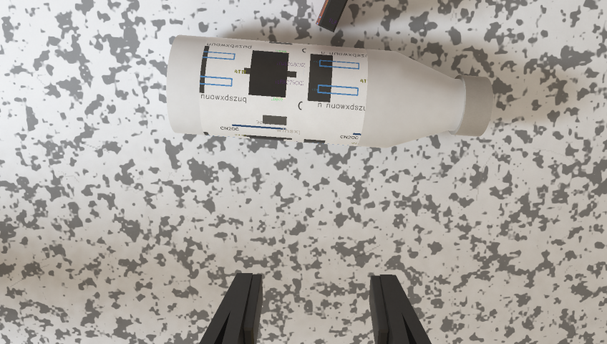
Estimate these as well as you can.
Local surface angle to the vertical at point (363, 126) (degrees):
66
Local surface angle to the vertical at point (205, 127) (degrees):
44
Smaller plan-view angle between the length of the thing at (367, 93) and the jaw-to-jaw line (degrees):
4
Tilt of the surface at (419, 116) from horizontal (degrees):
23
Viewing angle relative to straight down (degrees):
17
